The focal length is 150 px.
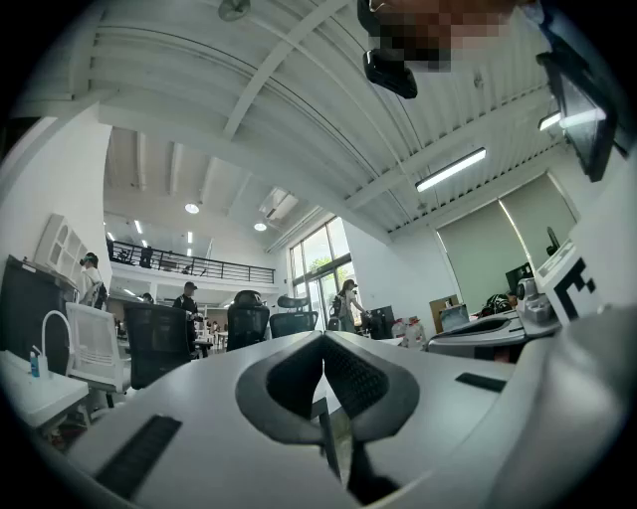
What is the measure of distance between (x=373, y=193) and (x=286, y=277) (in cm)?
505.0

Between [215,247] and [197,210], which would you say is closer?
[197,210]

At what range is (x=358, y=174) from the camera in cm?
192.0

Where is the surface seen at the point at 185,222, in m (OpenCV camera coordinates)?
(-5.191, -1.307, 4.625)

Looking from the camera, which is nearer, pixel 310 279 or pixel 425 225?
pixel 425 225

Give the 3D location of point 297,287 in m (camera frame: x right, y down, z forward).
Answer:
(-0.924, 1.339, 6.115)

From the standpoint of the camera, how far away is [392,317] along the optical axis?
2.949 metres

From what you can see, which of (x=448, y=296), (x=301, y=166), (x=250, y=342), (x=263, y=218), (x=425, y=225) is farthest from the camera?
(x=263, y=218)

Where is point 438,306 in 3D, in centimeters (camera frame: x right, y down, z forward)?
(253.6, 109.0, 261.9)

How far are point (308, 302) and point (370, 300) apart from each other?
9.025 ft

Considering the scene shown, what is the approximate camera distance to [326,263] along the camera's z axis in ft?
16.986

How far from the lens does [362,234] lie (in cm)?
420.4

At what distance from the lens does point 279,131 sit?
1.249 m

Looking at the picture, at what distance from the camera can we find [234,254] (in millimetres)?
5779

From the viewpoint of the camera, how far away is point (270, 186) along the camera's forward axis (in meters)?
4.910

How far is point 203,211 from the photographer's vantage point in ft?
16.768

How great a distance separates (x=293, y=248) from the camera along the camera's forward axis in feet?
21.934

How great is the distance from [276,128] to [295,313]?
185.1cm

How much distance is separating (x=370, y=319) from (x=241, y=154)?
11.405 ft

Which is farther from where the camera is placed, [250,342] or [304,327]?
[304,327]

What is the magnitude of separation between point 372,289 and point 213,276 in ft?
18.032

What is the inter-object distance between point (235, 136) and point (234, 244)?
18.234 feet

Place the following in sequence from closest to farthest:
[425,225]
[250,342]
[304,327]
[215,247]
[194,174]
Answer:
[250,342], [304,327], [425,225], [194,174], [215,247]
